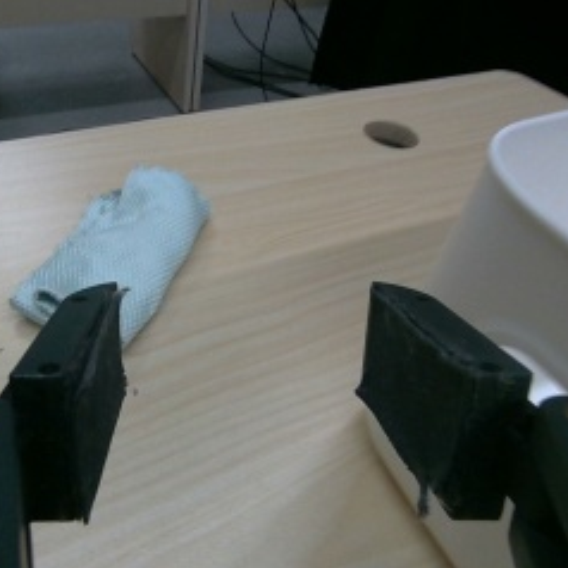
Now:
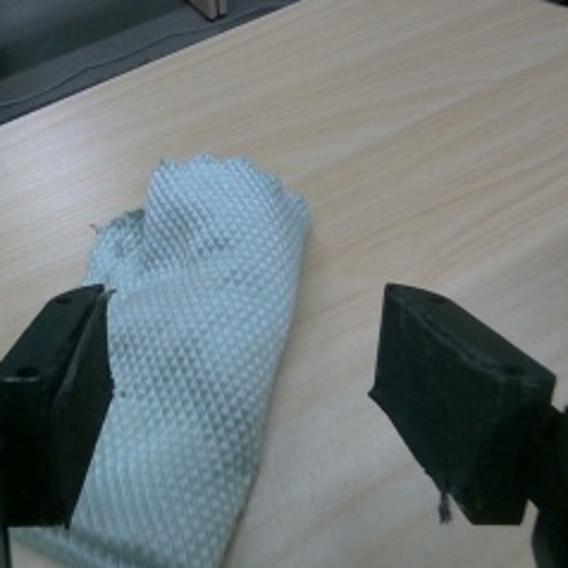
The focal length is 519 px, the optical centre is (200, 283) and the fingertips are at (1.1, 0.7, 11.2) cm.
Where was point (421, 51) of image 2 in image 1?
[295, 148]
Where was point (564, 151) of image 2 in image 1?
[352, 209]
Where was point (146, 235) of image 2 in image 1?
[120, 203]
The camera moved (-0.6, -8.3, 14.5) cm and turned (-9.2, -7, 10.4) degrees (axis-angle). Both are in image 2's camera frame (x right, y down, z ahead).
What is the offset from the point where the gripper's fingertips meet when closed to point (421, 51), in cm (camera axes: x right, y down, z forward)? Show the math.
Same point in image 1: (295, 148)
Lens distortion: small
With the camera's turn undone = (295, 148) rotated by (9.2, 7, -10.4) degrees = (333, 26)
Parallax in x = 333 − 421 = -88 px
Pixels from centre = 333 − 200 = 133 px
Depth = (focal length × move right − pixels from centre × move ahead) / parallax = (519 × (-0.6) − 133 × 14.5) / (-88) = (-311.4 − 1928.5) / (-88) = -2239.9 / (-88) = 25.5 cm
Right of the camera ≈ 11.0 cm
Down from the camera ≈ -11.5 cm
Offset = (right, down, depth) − fingertips = (11.0, -11.5, 25.5) − (1.1, 0.7, 11.2) = (9.9, -12.2, 14.3) cm
Between the fingers? no
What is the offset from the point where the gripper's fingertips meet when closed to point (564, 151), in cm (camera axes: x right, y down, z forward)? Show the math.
Same point in image 1: (352, 209)
Lens distortion: small
With the camera's turn undone = (352, 209) rotated by (9.2, 7, -10.4) degrees = (406, 81)
Parallax in x = 406 − 564 = -158 px
Pixels from centre = 406 − 200 = 206 px
Depth = (focal length × move right − pixels from centre × move ahead) / parallax = (519 × (-0.6) − 206 × 14.5) / (-158) = (-311.4 − 2987) / (-158) = -3298.4 / (-158) = 20.9 cm
Right of the camera ≈ 14.9 cm
Down from the camera ≈ -5.4 cm
Offset = (right, down, depth) − fingertips = (14.9, -5.4, 20.9) − (1.1, 0.7, 11.2) = (13.8, -6.1, 9.7) cm
Between the fingers? no
